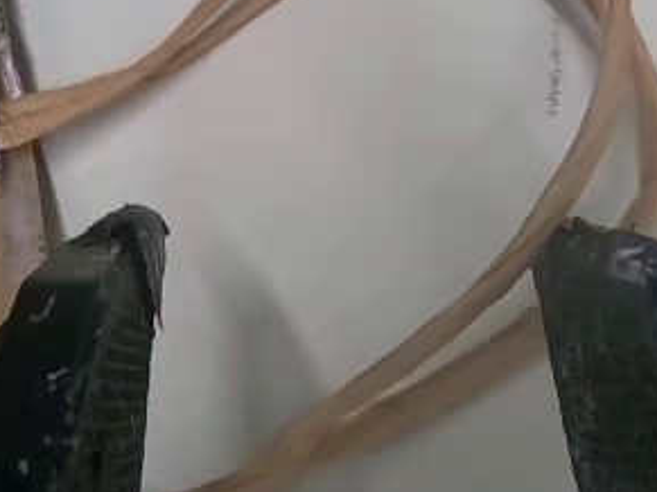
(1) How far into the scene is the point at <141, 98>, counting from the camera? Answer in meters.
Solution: ~0.138 m.
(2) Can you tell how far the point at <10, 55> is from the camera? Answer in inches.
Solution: ~5.7 in.
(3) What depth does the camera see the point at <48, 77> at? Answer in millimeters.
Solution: ~141 mm.
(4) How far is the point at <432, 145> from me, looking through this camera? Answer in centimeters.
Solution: ~11.7 cm.
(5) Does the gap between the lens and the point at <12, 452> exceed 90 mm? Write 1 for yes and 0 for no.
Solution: 0
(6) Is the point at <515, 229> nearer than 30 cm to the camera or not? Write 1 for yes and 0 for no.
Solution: 1
